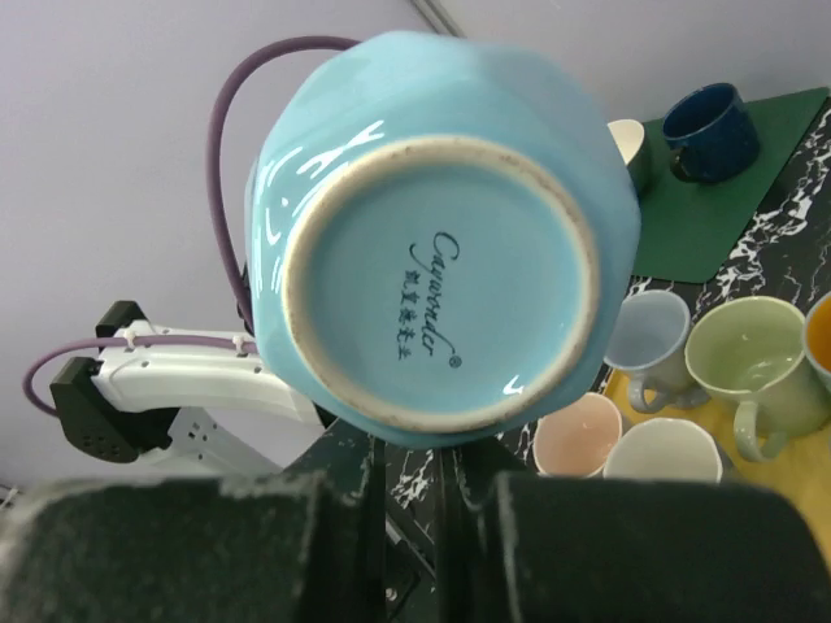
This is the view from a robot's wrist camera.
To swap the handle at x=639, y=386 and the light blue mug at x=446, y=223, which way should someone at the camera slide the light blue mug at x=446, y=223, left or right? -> right
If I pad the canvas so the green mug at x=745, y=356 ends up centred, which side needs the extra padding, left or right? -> right
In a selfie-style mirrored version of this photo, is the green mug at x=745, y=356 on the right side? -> no
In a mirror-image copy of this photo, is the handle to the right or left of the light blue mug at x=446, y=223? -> left
